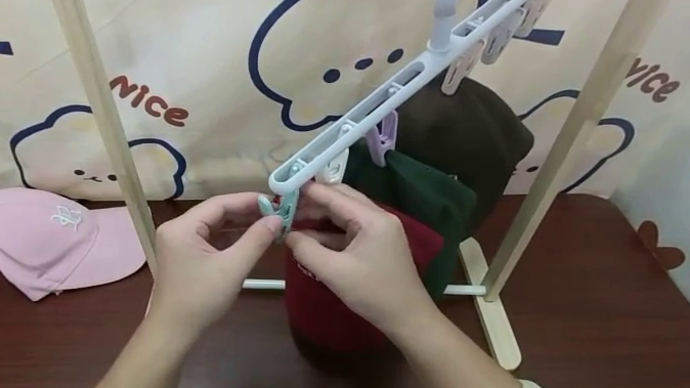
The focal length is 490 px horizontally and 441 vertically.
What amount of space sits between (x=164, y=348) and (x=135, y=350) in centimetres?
2.5

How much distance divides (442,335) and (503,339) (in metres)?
0.30

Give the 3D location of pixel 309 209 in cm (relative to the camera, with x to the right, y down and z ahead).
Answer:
(-2.9, 1.4, 39.0)

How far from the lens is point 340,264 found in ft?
1.15

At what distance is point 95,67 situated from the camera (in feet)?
1.24

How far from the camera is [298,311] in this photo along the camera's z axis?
1.861ft

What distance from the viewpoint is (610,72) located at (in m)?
0.43

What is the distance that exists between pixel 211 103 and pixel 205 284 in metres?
0.32

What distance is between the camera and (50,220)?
574 millimetres

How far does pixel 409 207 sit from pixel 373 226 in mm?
108

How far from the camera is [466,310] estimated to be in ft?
2.17

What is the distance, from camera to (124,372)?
0.31 m

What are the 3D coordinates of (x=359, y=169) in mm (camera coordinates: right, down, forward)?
(13, -26, 479)

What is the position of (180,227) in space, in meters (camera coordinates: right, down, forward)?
(-0.116, 0.026, 0.331)

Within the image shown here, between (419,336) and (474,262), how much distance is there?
373mm

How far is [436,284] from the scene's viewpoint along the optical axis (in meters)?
0.51

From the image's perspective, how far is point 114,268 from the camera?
0.62 metres
